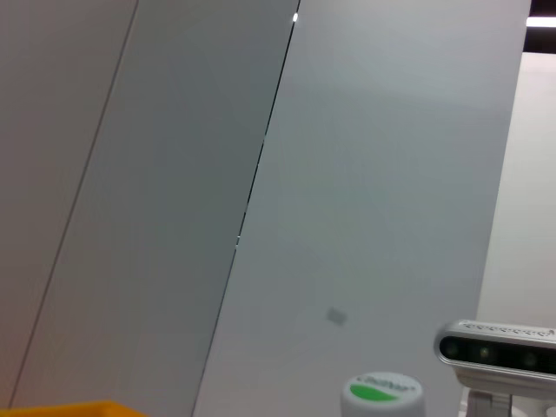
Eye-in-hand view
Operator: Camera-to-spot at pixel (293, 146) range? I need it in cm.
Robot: Approx. 92.5 centimetres
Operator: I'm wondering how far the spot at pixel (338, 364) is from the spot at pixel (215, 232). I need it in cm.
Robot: Approx. 28.2 centimetres
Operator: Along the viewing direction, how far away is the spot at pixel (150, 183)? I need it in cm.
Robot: Approx. 65.5 centimetres
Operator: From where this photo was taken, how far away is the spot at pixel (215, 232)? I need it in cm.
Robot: Approx. 83.0 centimetres
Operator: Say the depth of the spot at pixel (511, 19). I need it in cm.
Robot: Approx. 86.2 centimetres
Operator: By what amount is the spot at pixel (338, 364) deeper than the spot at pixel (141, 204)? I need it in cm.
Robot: Approx. 18.4 centimetres
